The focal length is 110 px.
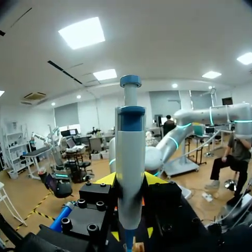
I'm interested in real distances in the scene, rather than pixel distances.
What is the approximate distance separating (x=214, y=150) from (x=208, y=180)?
1.90 m

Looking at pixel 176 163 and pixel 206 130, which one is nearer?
pixel 176 163

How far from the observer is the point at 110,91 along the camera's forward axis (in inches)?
183.41

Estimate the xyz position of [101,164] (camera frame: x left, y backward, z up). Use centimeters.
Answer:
(76.3, -326.6, -117.4)

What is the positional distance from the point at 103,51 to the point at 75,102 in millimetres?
4255

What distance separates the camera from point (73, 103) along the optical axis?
5.41 m

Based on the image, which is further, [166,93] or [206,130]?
[166,93]

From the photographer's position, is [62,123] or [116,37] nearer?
[116,37]

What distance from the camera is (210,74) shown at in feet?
9.46

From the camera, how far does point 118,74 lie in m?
3.16

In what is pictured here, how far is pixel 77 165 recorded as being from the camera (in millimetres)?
2411

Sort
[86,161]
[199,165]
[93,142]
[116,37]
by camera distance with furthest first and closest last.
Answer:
[93,142], [86,161], [199,165], [116,37]

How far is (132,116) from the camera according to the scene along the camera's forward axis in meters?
0.08

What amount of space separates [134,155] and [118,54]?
242.9cm

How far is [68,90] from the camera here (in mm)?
3539

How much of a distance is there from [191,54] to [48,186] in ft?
12.07

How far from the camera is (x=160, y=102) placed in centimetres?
543.1

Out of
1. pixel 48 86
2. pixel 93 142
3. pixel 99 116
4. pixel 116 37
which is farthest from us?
pixel 99 116

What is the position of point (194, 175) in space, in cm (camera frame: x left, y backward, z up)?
(-142.6, -183.8, -102.1)

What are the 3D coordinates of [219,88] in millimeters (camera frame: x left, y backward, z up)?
(-4911, -4138, 2093)

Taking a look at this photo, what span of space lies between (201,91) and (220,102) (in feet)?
4.58

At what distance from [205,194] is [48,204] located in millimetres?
2726

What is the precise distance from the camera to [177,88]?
4990 mm
